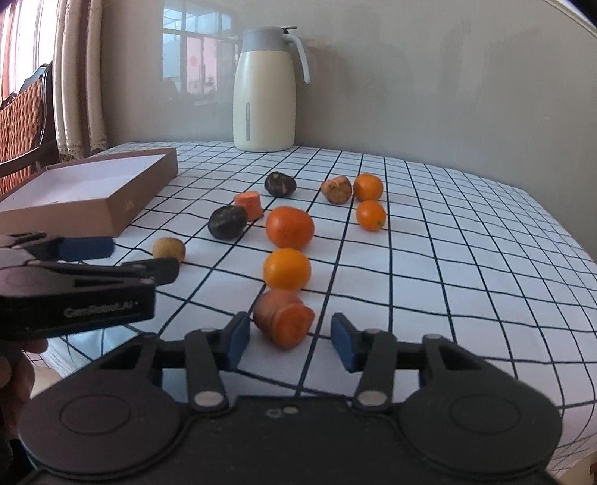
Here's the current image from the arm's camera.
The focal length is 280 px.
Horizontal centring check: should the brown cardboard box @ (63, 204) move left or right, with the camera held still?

Right

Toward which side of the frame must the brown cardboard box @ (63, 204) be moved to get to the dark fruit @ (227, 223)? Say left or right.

Right

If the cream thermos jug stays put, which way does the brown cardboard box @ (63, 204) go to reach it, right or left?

Right

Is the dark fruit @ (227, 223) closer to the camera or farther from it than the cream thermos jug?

Closer

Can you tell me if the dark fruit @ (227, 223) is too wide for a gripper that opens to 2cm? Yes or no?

Yes

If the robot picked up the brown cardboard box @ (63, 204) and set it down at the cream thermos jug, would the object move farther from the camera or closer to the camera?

Farther

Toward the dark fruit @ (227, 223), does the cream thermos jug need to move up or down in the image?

Down

